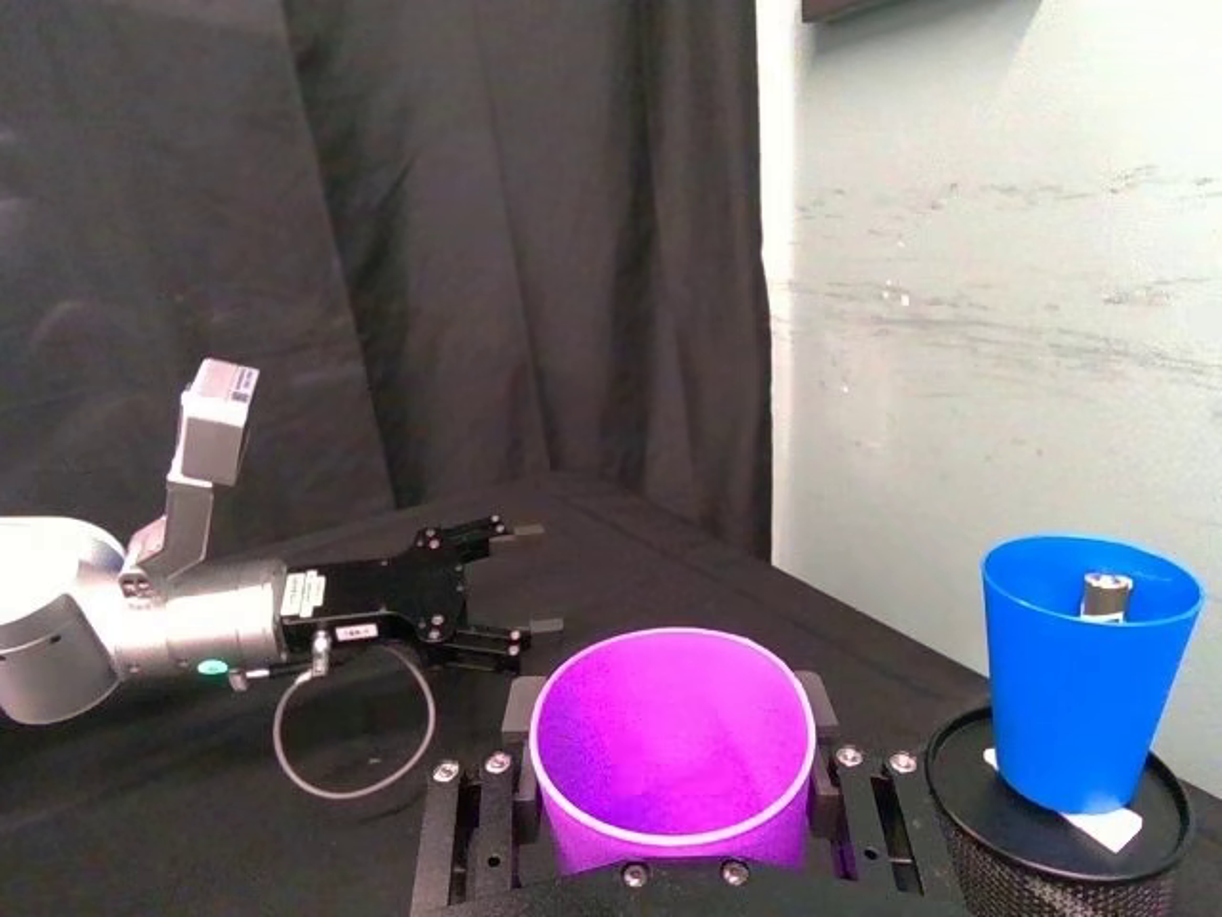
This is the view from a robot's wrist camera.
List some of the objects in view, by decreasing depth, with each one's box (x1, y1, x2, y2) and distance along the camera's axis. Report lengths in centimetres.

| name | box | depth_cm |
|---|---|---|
| white paper piece | [983, 747, 1144, 854] | 25.1 |
| black mesh container | [926, 709, 1193, 917] | 24.5 |
| blue plastic cup | [981, 537, 1203, 814] | 23.7 |

